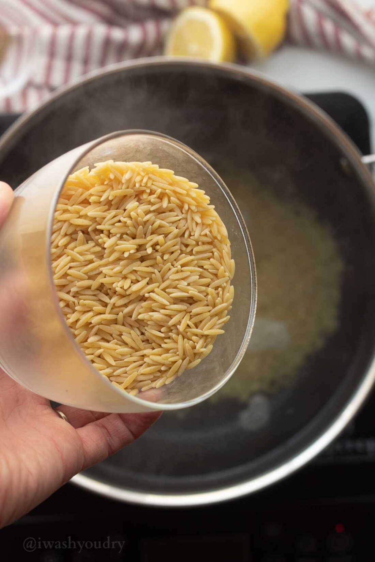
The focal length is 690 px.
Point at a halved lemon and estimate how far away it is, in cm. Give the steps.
Position in the image: (200, 36)
Edge pixels: (170, 30), (234, 43)
Span in pixels = √((234 − 170)² + (43 − 30)²) = 65 px
True span ≈ 5.8 cm
Distance from the camera = focal length × true span / span in pixels = 690 × 5.8 / 65 = 61.6 cm
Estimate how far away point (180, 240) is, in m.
0.427
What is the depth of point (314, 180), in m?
0.547
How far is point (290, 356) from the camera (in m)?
0.556
